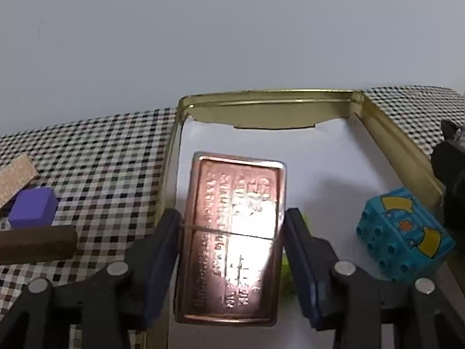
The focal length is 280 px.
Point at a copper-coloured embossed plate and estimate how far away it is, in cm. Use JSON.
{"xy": [232, 239], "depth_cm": 10.4}
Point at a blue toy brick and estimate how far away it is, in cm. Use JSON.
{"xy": [405, 235], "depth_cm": 13.7}
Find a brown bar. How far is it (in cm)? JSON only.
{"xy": [28, 244], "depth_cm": 14.6}
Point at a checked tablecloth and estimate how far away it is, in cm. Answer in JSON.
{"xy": [94, 153], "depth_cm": 27.4}
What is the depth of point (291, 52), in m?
0.36
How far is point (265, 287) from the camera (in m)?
0.10
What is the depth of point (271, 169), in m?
0.12
